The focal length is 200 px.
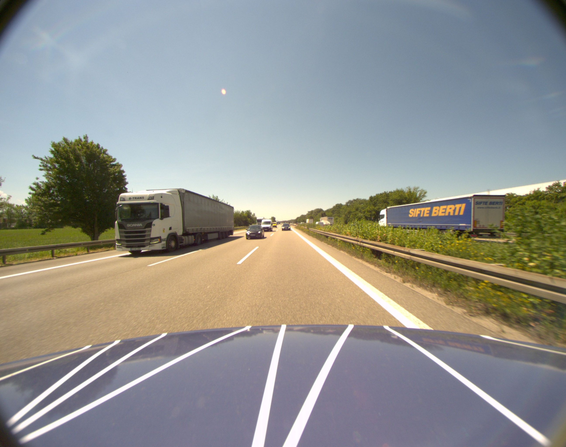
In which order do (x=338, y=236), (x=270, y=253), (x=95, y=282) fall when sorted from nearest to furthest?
(x=95, y=282)
(x=270, y=253)
(x=338, y=236)

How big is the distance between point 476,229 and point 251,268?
18.8 m

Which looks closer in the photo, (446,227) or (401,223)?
(446,227)

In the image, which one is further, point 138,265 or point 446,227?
point 446,227

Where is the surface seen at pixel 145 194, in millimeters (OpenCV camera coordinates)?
(-7859, -1760, 11308)

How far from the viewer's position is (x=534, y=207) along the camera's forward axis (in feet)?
46.8

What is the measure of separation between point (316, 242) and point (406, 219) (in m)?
16.0

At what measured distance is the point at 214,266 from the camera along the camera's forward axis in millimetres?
8103

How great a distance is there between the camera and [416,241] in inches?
256

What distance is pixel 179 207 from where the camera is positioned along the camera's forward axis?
42.5 ft

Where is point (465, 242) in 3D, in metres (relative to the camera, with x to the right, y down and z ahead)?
(4.79, 0.43, 5.24)

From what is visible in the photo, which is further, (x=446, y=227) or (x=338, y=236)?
(x=446, y=227)

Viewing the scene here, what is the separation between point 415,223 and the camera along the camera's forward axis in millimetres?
23531

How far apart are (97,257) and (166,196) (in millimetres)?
5315

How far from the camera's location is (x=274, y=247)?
45.4ft

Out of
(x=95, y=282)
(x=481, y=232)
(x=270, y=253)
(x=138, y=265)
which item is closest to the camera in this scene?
(x=95, y=282)

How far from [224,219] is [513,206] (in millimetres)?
24523

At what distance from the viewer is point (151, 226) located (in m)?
10.8

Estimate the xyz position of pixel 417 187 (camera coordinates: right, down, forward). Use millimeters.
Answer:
(42449, -12072, 63304)

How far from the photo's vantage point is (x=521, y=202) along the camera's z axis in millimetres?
14296

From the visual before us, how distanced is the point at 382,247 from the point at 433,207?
18118 mm

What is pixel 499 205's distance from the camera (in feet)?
47.0

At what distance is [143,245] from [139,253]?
5.98 ft
